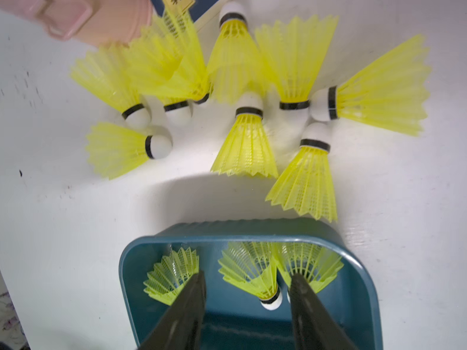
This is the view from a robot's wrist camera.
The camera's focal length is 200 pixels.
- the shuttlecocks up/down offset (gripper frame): Up: 0.027 m
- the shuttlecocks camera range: 0.174 m
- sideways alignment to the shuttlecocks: Right: 0.003 m
